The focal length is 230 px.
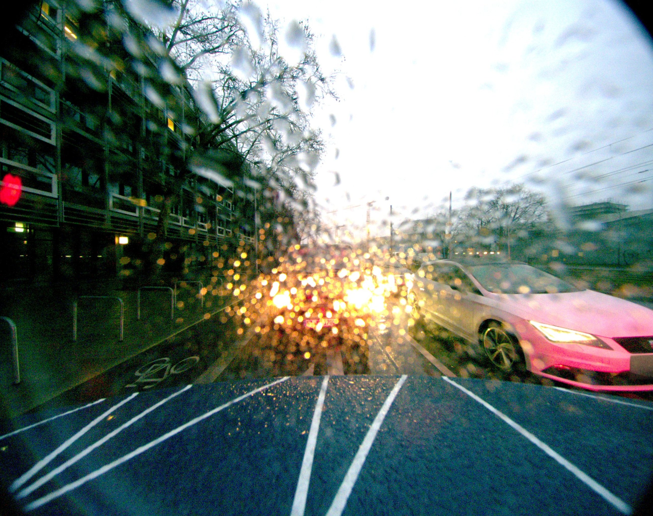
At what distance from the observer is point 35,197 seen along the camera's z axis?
11.0m

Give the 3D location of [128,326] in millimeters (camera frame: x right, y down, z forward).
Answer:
(-5021, 1660, 5768)

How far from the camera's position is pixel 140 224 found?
16.0m

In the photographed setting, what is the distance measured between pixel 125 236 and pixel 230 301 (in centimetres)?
1476

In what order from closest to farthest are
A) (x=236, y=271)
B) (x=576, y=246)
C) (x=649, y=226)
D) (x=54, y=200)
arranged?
1. (x=54, y=200)
2. (x=236, y=271)
3. (x=649, y=226)
4. (x=576, y=246)

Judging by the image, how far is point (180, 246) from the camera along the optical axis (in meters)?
23.3

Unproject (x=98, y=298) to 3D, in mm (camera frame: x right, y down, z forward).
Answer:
(-9380, 1547, 9384)

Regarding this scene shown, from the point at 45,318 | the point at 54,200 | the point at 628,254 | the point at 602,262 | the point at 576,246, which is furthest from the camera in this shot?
the point at 576,246

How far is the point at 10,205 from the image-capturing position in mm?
10096

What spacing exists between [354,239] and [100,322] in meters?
63.9

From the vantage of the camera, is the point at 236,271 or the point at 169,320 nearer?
the point at 169,320

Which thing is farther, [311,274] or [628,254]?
[628,254]

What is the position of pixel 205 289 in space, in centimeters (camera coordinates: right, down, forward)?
(-660, 155, 1244)

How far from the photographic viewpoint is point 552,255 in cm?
4204

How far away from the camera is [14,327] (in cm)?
554

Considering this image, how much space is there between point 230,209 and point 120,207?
56.9 ft

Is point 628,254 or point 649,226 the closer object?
point 649,226

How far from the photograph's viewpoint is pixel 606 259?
3368 cm

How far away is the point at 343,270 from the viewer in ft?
17.3

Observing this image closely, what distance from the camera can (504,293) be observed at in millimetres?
4376

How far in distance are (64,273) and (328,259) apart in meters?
21.7

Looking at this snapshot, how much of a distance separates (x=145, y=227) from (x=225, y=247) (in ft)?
47.3

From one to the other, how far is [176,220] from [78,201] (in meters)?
9.12
